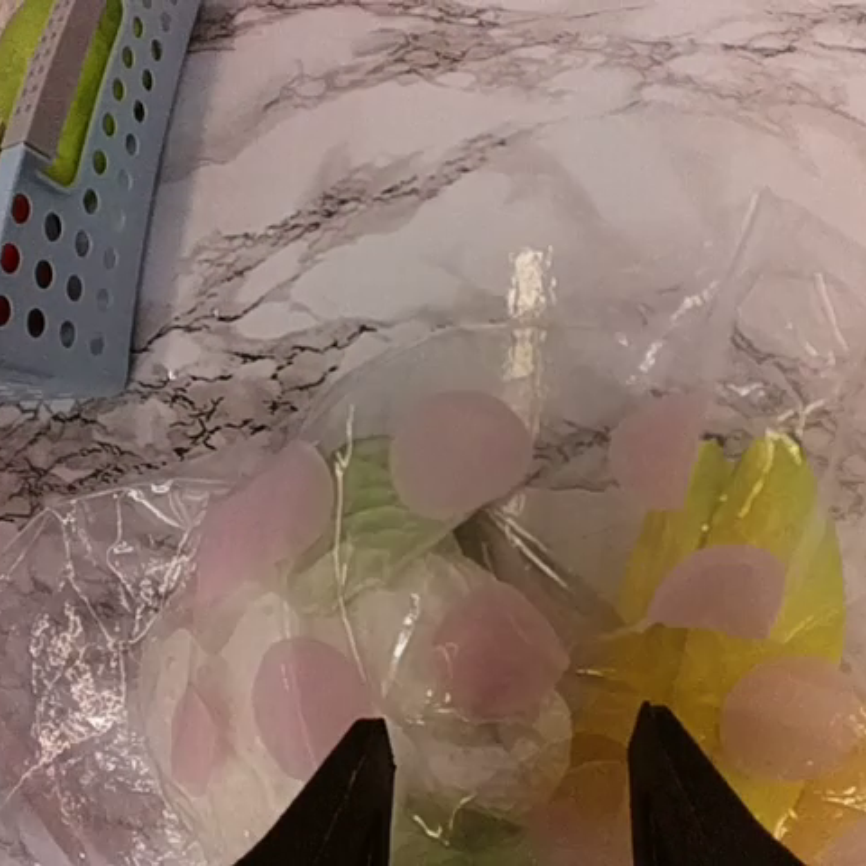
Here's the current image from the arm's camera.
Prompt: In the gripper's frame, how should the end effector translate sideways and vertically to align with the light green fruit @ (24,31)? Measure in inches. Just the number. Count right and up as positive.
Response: (-6.8, 5.9)

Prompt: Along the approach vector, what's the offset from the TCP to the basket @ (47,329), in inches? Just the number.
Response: 3.4

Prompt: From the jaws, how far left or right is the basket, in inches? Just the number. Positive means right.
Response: -5.3

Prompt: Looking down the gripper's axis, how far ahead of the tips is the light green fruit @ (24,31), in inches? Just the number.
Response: 5.3

